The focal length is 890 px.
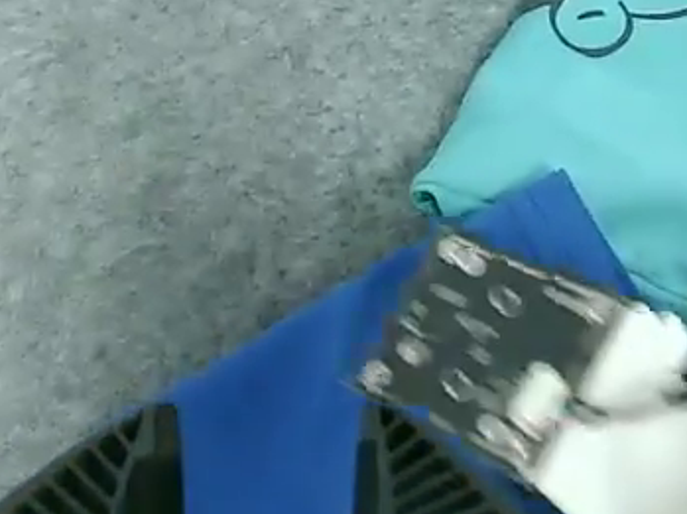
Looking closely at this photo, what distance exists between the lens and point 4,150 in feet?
1.080

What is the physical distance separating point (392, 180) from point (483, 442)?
0.163 m

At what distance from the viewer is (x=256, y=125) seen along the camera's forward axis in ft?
1.093

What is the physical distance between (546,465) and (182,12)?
250 mm

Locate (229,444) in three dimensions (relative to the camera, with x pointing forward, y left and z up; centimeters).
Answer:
(27.0, 3.5, -5.8)

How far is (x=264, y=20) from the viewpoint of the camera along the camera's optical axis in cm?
35.1

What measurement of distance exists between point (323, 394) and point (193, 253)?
0.075m

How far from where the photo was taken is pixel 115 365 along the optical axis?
29.7cm

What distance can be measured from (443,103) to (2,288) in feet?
0.572

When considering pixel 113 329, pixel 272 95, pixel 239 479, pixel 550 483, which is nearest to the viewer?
pixel 550 483

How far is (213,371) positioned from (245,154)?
0.089 metres

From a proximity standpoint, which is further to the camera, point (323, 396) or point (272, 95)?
point (272, 95)

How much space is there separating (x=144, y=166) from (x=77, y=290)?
2.11 inches

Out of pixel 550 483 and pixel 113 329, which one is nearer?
pixel 550 483

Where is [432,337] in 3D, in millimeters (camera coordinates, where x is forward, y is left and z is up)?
(183, -18, -16)

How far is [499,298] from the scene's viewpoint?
18.0 centimetres

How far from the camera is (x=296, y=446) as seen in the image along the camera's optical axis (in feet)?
0.883

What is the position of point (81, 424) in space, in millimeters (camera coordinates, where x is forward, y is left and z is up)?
(289, 87, -56)

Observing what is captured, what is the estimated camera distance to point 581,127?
0.297 meters

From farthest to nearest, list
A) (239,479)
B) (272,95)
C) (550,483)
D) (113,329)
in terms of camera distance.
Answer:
(272,95) > (113,329) > (239,479) > (550,483)

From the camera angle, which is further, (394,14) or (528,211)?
(394,14)

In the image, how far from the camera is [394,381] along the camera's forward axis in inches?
7.19

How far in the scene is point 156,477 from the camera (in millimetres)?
118
